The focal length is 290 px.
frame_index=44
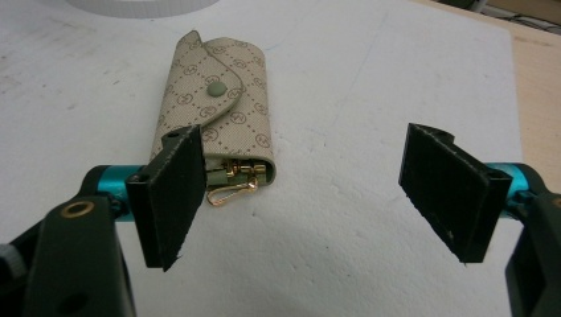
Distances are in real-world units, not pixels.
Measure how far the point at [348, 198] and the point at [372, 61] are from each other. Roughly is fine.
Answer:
142 mm
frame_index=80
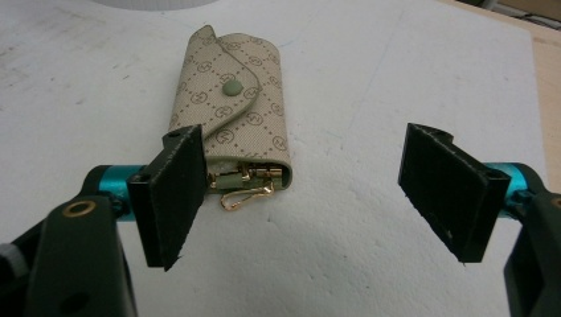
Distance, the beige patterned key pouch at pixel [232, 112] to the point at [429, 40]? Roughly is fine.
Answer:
222 mm
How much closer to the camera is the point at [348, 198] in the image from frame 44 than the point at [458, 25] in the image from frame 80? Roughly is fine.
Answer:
129 mm
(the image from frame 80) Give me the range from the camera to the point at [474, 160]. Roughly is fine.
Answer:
79 mm
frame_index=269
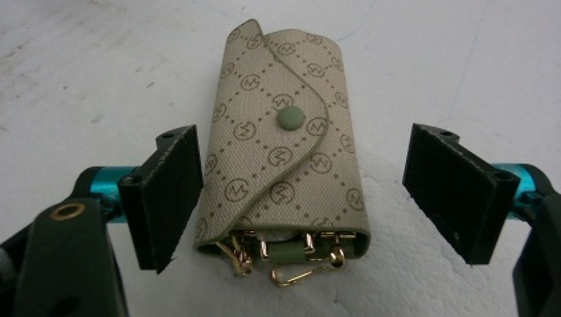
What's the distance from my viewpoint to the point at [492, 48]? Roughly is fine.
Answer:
187 mm
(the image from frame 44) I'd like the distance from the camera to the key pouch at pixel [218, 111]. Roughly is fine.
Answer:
145 mm
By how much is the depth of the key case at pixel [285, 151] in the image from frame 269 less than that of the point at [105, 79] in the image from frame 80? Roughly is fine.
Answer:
87 mm
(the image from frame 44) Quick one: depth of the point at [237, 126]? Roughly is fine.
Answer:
149 mm
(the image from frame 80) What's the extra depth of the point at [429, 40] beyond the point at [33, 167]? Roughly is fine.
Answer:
120 mm
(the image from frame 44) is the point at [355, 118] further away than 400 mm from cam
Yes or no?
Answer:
no
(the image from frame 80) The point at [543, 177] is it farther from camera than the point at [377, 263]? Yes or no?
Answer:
yes
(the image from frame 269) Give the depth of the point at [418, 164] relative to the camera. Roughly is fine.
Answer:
97 mm
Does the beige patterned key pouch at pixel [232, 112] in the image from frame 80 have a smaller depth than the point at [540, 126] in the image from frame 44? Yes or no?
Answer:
yes
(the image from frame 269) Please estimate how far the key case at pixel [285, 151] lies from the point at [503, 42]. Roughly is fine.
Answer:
188 mm
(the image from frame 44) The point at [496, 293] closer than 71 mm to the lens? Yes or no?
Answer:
no
